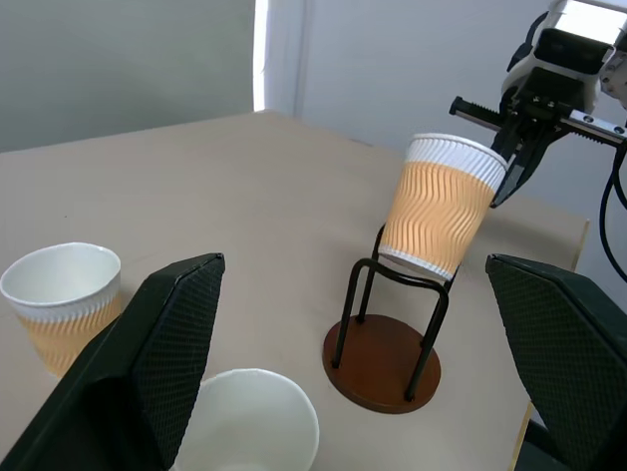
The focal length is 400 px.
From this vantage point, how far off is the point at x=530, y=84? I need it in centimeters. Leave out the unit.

27.8

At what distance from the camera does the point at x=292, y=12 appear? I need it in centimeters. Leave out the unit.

98.1

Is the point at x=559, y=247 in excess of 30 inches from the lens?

no

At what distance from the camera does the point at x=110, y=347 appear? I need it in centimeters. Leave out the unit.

6.1

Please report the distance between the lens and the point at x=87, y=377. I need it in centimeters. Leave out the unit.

5.8

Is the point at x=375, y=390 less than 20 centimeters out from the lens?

no

